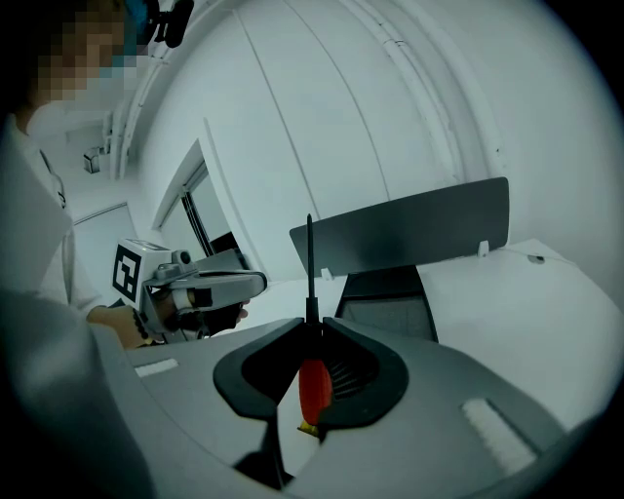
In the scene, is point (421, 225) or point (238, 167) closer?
point (421, 225)

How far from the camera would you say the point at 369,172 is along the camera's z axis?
50.6 centimetres

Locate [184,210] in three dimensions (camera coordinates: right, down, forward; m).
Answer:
(-1.367, -0.384, 1.252)

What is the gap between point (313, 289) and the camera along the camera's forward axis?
4.74 inches

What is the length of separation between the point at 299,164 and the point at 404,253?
545mm

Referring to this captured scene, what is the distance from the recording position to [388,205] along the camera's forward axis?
1.353 ft

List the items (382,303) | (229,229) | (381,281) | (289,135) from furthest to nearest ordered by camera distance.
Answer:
1. (229,229)
2. (289,135)
3. (381,281)
4. (382,303)

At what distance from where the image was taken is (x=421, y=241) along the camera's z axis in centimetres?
41.9

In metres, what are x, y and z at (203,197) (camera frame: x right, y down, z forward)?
(-1.009, -0.448, 1.133)

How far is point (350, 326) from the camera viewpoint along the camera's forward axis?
88 mm

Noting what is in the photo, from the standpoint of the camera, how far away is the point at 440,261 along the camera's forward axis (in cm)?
42.2

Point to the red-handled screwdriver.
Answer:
(313,385)

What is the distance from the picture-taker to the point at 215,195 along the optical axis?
1061 millimetres

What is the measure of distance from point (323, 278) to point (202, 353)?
579mm

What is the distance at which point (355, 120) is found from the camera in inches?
17.39

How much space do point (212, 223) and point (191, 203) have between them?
37.1 centimetres

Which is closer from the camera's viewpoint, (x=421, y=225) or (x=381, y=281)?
(x=381, y=281)

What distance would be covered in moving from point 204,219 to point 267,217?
972 mm
